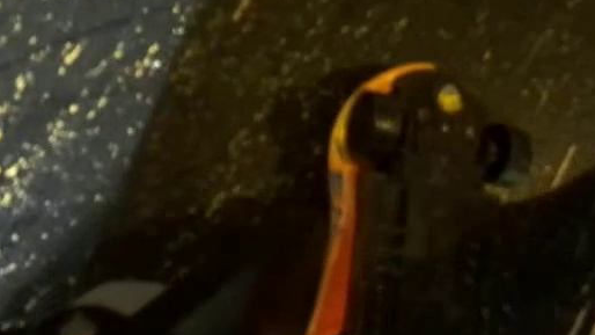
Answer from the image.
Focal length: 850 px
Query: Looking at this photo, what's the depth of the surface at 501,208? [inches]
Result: 6.2
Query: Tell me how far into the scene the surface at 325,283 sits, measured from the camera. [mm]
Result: 128
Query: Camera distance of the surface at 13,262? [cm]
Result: 13.5
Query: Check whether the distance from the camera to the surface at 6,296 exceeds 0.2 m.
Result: No.
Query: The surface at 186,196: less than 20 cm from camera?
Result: Yes.
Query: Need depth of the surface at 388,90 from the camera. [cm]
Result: 14.4
